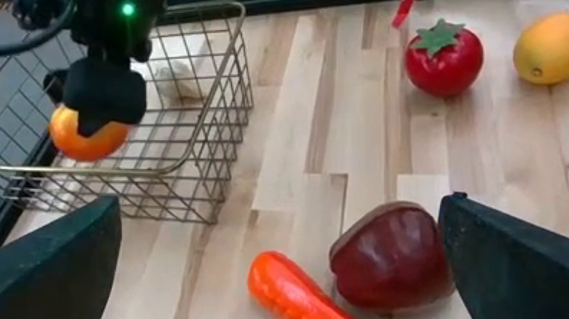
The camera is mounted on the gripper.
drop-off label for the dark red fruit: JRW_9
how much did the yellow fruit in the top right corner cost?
can't tell from a photo
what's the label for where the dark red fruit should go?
the dark red fruit should go to JRW_9.
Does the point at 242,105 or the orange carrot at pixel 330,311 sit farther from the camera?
point at 242,105
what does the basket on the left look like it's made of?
it looks like it's made of metal wire.
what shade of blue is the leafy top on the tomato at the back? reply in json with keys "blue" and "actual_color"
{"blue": false, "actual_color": "green"}
